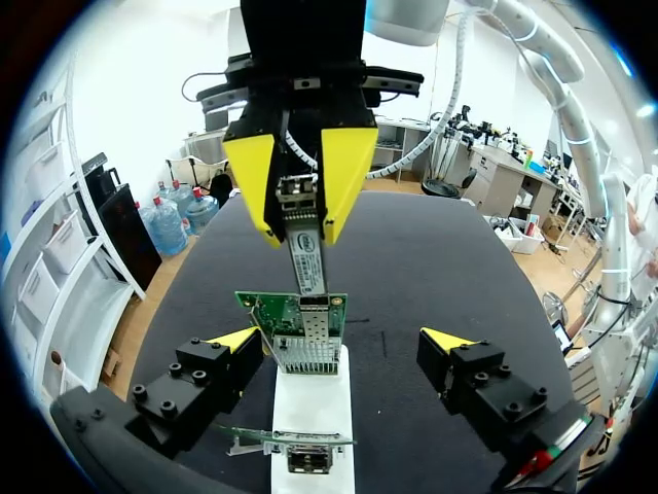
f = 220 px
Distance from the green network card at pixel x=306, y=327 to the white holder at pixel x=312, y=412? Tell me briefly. My estimate is 113 mm.
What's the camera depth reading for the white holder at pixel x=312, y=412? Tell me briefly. I'd estimate 168 mm.
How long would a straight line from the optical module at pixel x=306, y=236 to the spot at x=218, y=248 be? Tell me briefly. approx 340 mm
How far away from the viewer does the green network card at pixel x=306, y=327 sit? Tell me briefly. About 134 mm from the camera.
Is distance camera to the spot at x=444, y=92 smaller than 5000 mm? yes
